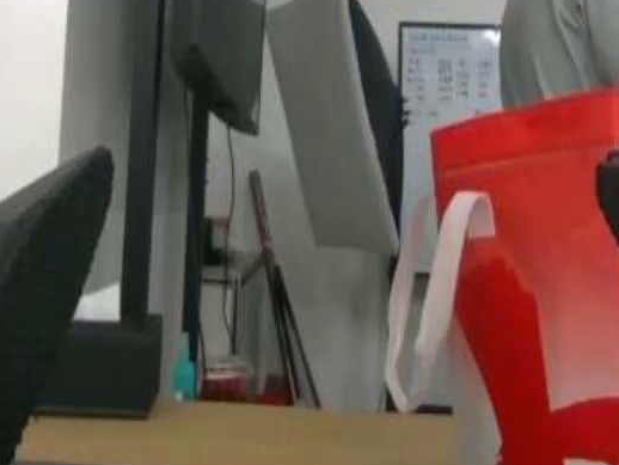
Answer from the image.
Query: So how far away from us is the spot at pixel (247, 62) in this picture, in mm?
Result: About 1406 millimeters.
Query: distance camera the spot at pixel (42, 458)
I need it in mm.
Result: About 654 millimeters.
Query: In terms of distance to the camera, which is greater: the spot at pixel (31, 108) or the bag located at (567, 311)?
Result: The spot at pixel (31, 108).
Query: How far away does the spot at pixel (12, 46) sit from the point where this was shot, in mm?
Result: About 879 millimeters.
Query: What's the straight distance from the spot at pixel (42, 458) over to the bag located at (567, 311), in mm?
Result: About 568 millimeters.
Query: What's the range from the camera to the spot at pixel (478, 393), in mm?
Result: About 392 millimeters.
